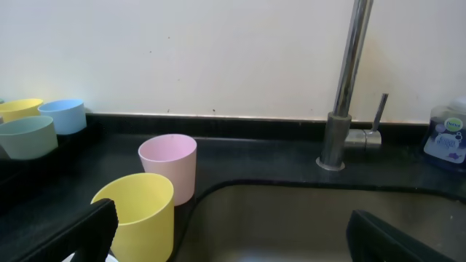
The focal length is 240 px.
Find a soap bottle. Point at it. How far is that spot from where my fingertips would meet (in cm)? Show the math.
Where the fingertips would meet: at (232, 217), depth ≈ 9.7 cm
Soap bottle: at (445, 138), depth ≈ 40.7 cm
Ahead = object depth - fingertip depth = 40.7 - 9.7 = 31.0 cm
Right of the fingertips ≈ 36.8 cm
Down from the fingertips ≈ -2.5 cm
Distance = sqrt(ahead^2 + right^2 + down^2) = sqrt(31.0^2 + 36.8^2 + (-2.5)^2) = 48.2 cm
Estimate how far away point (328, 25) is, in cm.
41.9
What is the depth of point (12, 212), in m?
0.323
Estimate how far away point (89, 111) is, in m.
0.527
